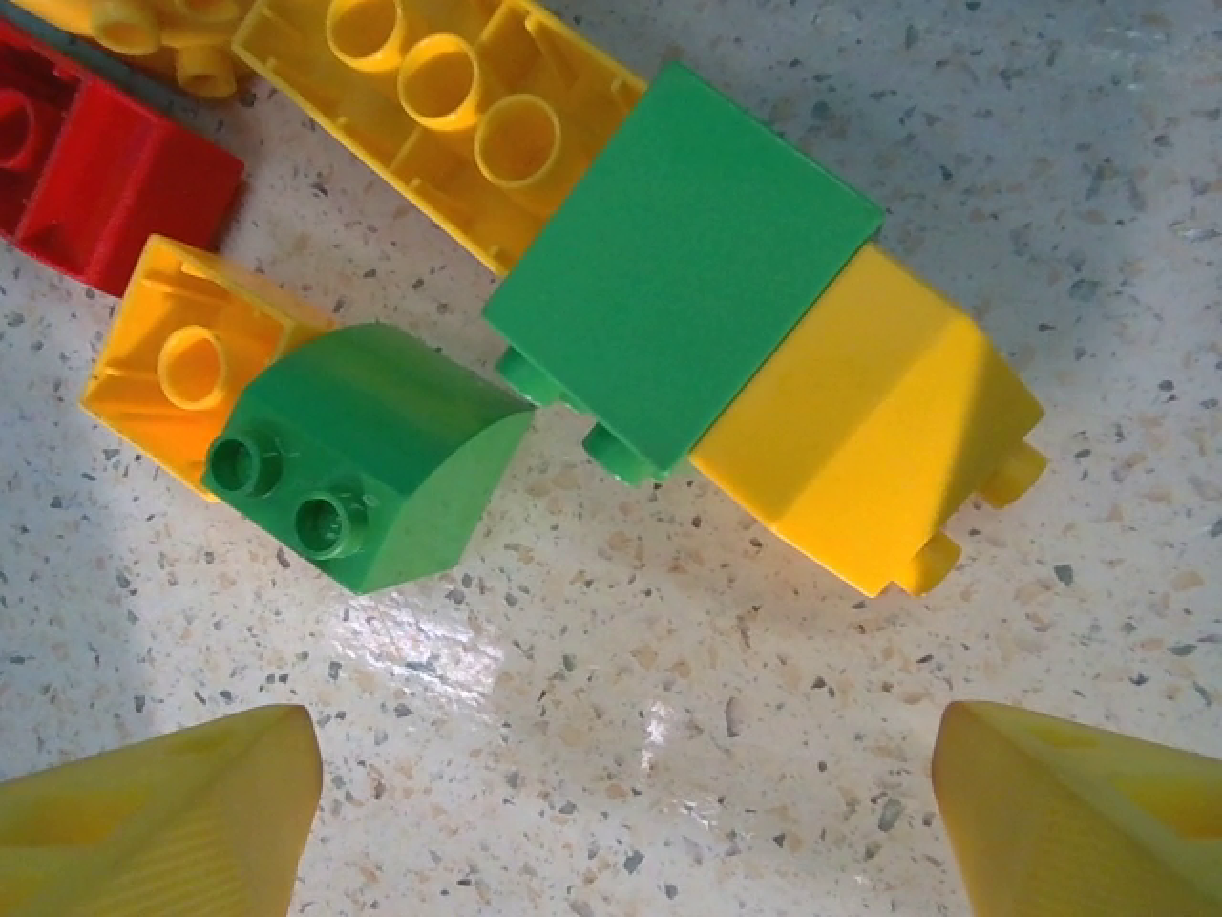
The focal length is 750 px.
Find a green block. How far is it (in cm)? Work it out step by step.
Pixel: (367, 449)
Edges: (248, 386), (478, 519)
Apparent span = sqrt((478 - 248)**2 + (519 - 386)**2) = 266 px
True span ~ 4.0 cm
Distance from the camera = focal length * true span / apparent span = 750 * 4.0 / 266 = 11.3 cm
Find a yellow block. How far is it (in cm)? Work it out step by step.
Pixel: (884, 411)
Edges: (796, 545), (977, 329)
Apparent span = sqrt((977 - 796)**2 + (545 - 329)**2) = 282 px
True span ~ 3.1 cm
Distance from the camera = focal length * true span / apparent span = 750 * 3.1 / 282 = 8.2 cm
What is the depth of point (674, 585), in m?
0.12
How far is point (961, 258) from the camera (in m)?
0.11
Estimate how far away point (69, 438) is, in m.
0.15
